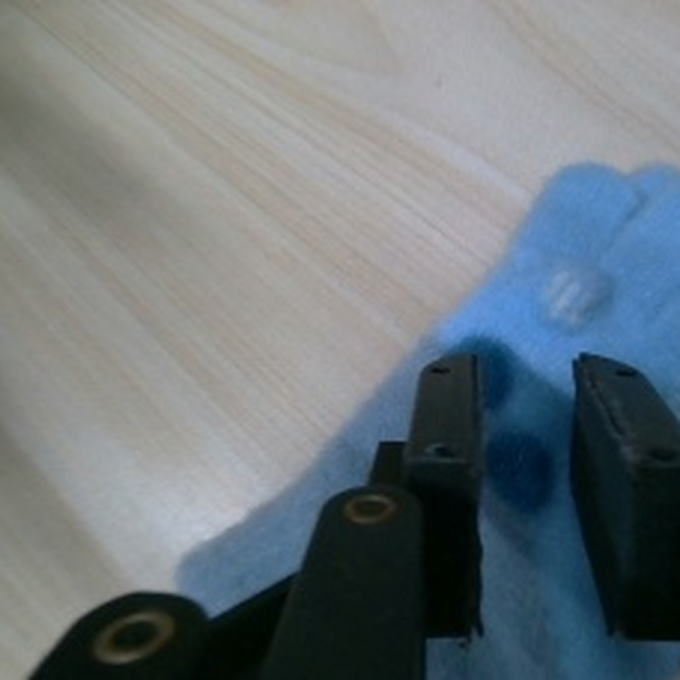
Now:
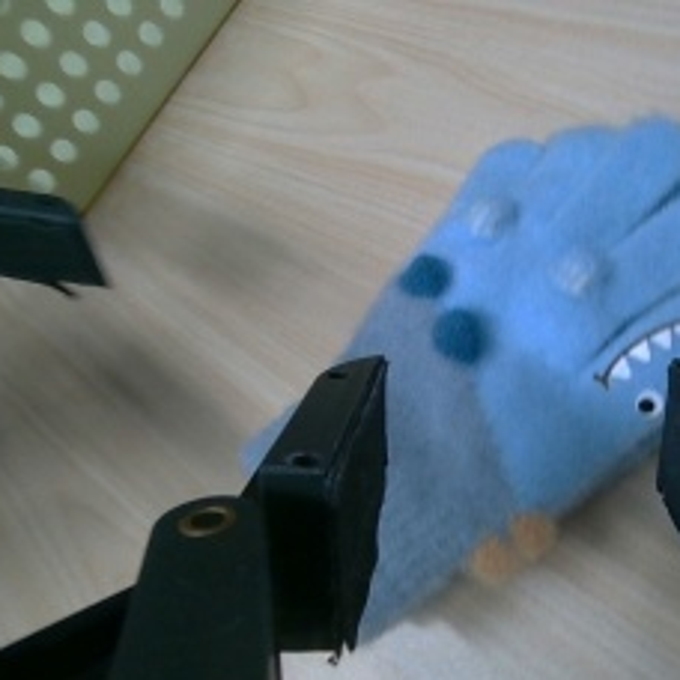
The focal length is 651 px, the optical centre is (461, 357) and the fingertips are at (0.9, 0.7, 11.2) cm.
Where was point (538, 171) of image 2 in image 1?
[637, 232]
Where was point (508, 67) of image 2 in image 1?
[589, 45]
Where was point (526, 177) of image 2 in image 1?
[619, 236]
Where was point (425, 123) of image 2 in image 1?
[462, 89]
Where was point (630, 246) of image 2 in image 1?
out of view
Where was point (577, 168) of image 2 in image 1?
out of view
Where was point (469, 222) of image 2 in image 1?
[549, 297]
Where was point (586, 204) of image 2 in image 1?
out of view
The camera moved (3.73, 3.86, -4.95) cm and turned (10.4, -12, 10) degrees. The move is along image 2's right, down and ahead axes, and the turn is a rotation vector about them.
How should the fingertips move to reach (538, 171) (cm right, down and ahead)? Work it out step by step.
Match in image 1: (637, 232)
Lens distortion: small
With the camera's turn undone = (637, 232) rotated by (-10.4, 12, -10) degrees = (772, 304)
Shift in x = 772 − 538 = 234 px
Pixels from centre = 772 − 461 = 311 px
Depth = (focal length × move right − pixels from centre × move ahead) ÷ shift = (651 × 3.73 − 311 × (-4.95)) ÷ 234 = (2428.23 − (-1539.45)) ÷ 234 = 3967.68 ÷ 234 = 17.0 cm
Right of the camera = (x − centre x) × depth ÷ focal length = (538 − 461) × 17.0 ÷ 651 = 2.0 cm
Down from the camera = (y − centre y) × depth ÷ focal length = (171 − 357) × 17.0 ÷ 651 = -4.9 cm
From the fingertips = (right, down, depth) − fingertips = (2.0, -4.9, 17.0) − (0.9, 0.7, 11.2) = (1.1, -5.6, 5.8) cm
If I closed now, would that point be between the fingertips? no
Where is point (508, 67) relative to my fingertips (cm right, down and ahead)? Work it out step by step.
Match in image 1: (589, 45)
Lens distortion: small
With the camera's turn undone = (589, 45) rotated by (-10.4, 12, -10) degrees = (677, 139)
Shift in x = 677 − 508 = 169 px
Pixels from centre = 677 − 461 = 216 px
Depth = (focal length × move right − pixels from centre × move ahead) ÷ shift = (651 × 3.73 − 216 × (-4.95)) ÷ 169 = (2428.23 − (-1069.2)) ÷ 169 = 3497.43 ÷ 169 = 20.7 cm
Right of the camera = (x − centre x) × depth ÷ focal length = (508 − 461) × 20.7 ÷ 651 = 1.5 cm
Down from the camera = (y − centre y) × depth ÷ focal length = (67 − 357) × 20.7 ÷ 651 = -9.2 cm
From the fingertips = (right, down, depth) − fingertips = (1.5, -9.2, 20.7) − (0.9, 0.7, 11.2) = (0.6, -9.9, 9.5) cm
If I closed now, would that point be between the fingertips? no
